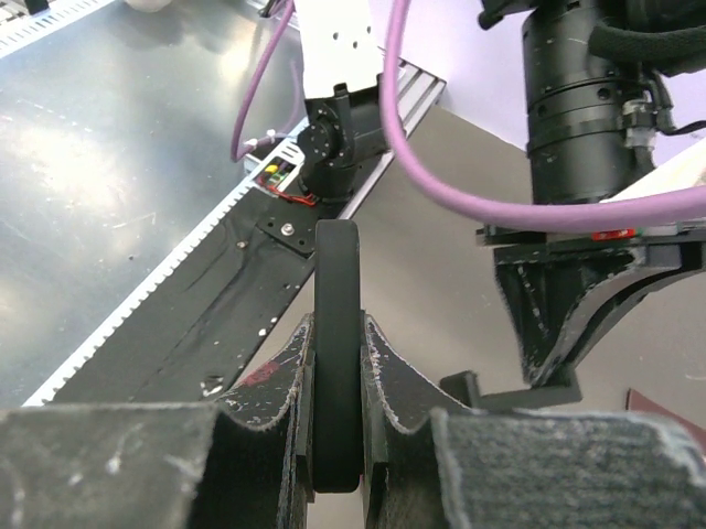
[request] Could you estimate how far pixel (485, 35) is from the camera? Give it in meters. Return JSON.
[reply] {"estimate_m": 0.60}
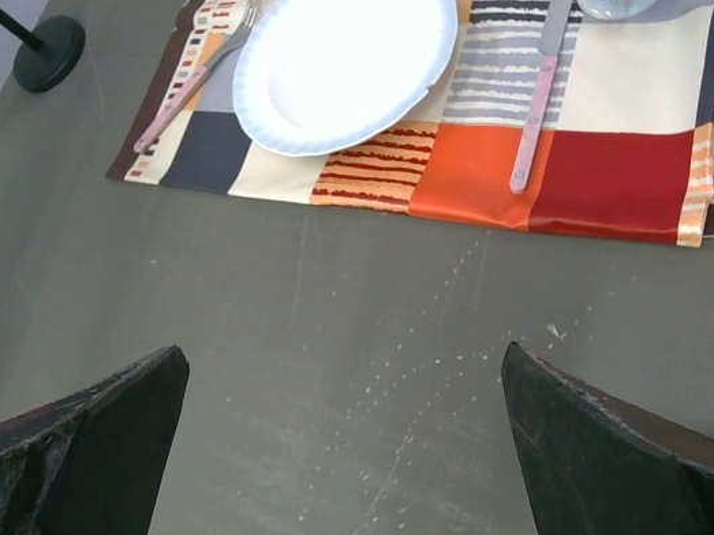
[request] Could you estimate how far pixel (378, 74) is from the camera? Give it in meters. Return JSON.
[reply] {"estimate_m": 0.46}
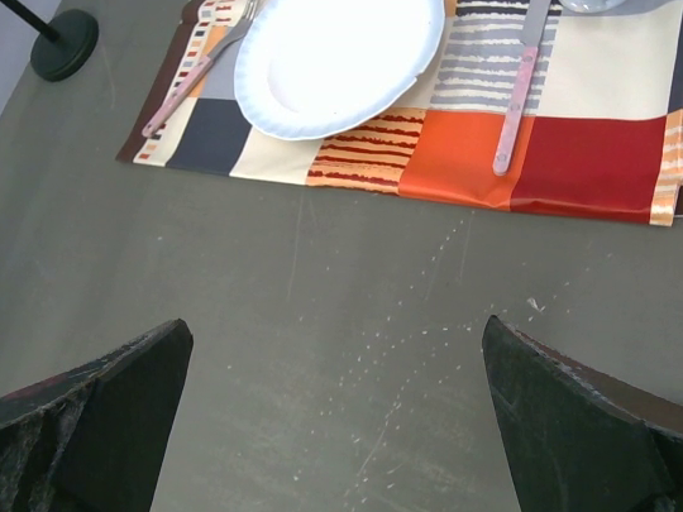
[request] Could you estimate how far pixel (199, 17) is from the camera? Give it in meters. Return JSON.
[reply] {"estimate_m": 0.61}
